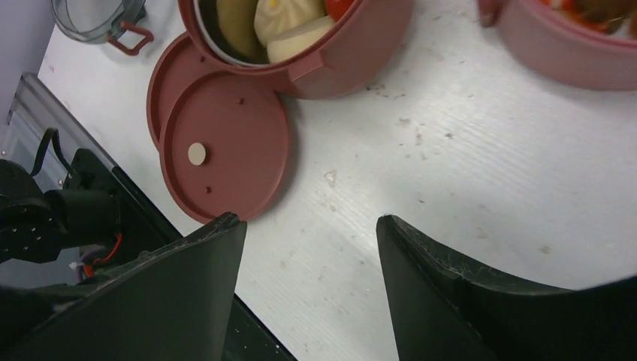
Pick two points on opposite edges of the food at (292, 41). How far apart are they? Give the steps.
True size ≈ 4.7 cm
Opposite edges: (267, 54), (333, 21)
Size in pixels = √((333 − 267)² + (54 − 21)²) = 74 px
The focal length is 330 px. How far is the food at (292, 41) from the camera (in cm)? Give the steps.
Depth = focal length × true size / size in pixels = 330 × 4.7 / 74 = 21.0 cm
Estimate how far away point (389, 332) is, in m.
0.244
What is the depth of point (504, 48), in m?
0.214
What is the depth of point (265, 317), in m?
0.292
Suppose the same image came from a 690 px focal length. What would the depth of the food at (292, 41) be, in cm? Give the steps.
Depth = focal length × true size / size in pixels = 690 × 4.7 / 74 = 43.8 cm
